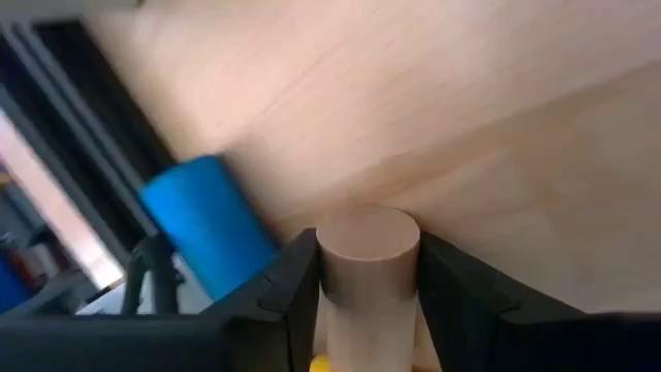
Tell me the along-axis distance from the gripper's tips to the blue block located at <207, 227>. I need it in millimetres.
6 mm
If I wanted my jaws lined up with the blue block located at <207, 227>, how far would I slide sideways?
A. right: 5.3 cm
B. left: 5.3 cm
B.
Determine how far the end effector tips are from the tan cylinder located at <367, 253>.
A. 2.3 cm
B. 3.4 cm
A.
